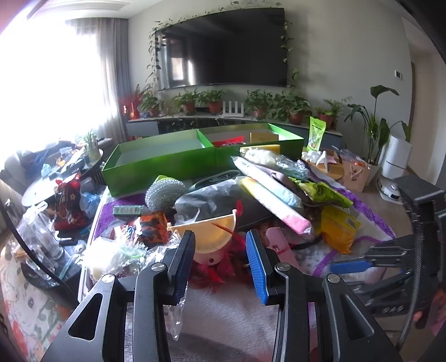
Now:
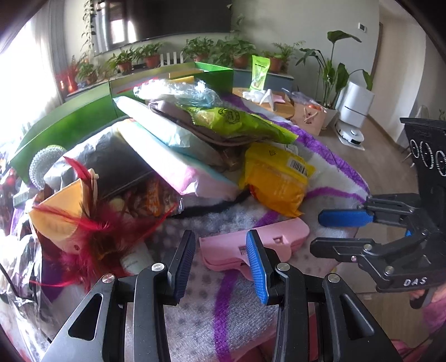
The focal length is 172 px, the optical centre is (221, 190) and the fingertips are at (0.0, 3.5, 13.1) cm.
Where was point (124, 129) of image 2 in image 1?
[249, 185]
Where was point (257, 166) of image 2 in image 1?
[328, 221]
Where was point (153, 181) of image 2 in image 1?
[265, 224]
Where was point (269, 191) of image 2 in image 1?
[334, 236]
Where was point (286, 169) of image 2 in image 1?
[344, 224]
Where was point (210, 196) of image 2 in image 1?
[307, 237]
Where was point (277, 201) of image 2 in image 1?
[338, 243]
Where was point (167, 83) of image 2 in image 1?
[271, 154]
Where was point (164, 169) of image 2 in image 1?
[289, 219]
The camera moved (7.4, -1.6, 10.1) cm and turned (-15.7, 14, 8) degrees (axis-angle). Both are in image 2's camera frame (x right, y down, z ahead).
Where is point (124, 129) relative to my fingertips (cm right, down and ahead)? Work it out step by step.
Match in image 1: (249, 185)
Lens distortion: too large to triangulate
Depth by eye ≈ 15.2 cm
Right of the camera ≈ -10.2 cm
Down from the camera ≈ -6.4 cm
From the fingertips = (right, down, depth) - fingertips = (-10.2, -6.4, 15.2) - (0.0, 3.5, 13.1) = (-10.2, -9.9, 2.1) cm
Would closing now pinch that exact spot? no
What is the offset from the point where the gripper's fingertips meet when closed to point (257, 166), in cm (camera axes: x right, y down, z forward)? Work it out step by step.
Match in image 1: (328, 221)
Lens distortion: too large to triangulate
Depth by eye ≈ 17.1 cm
Right of the camera = (x - centre x) × depth / focal length = (257 - 221) × 17.1 / 172 = 3.6 cm
Down from the camera = (y - centre y) × depth / focal length = (166 - 190) × 17.1 / 172 = -2.4 cm
From the fingertips = (right, down, depth) - fingertips = (3.6, -2.4, 17.1) - (0.0, 3.5, 13.1) = (3.6, -5.9, 4.0) cm
Would closing now pinch that exact spot? no
